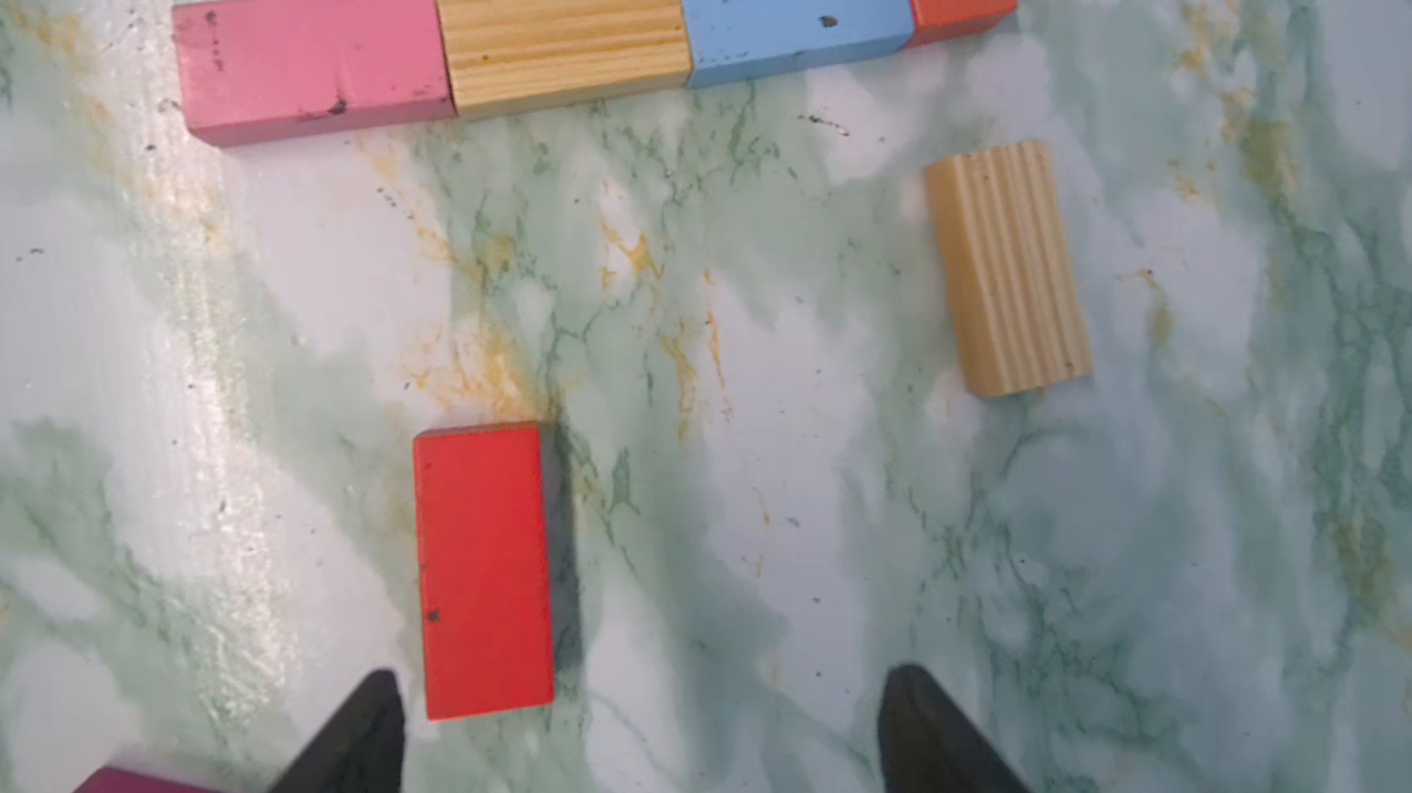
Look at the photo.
| the wooden block located at (992,189) width (real) (m) | 0.033 |
| the light blue block located at (792,6) camera distance (m) | 0.195 |
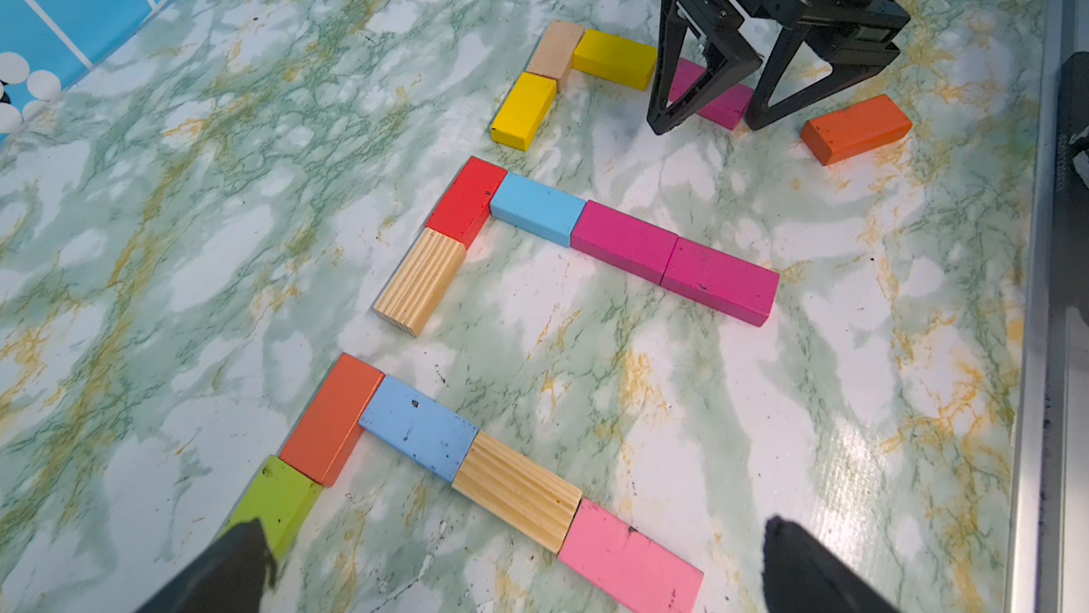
| the yellow block located at (527,107) camera distance (m) | 0.379 |
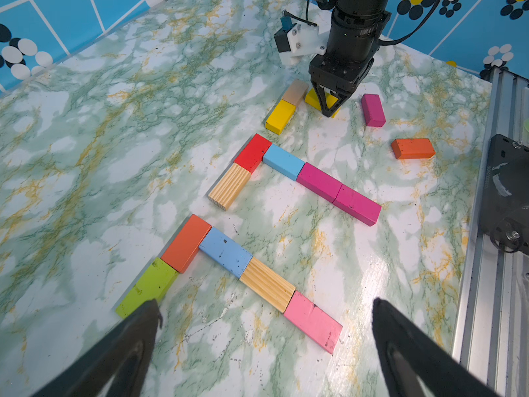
| the green block located at (150,288) camera distance (m) | 0.242 |
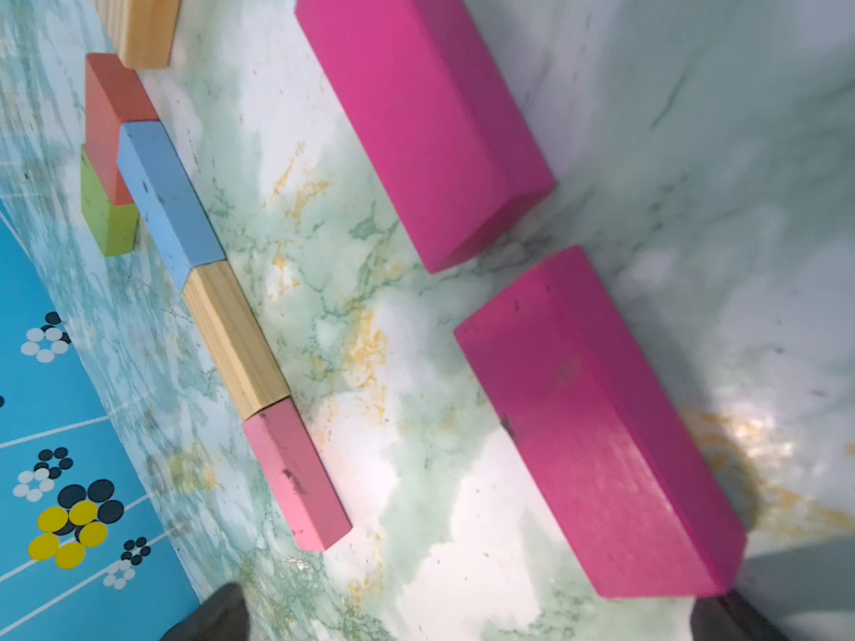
| the red block located at (117,97) camera distance (m) | 0.189 |
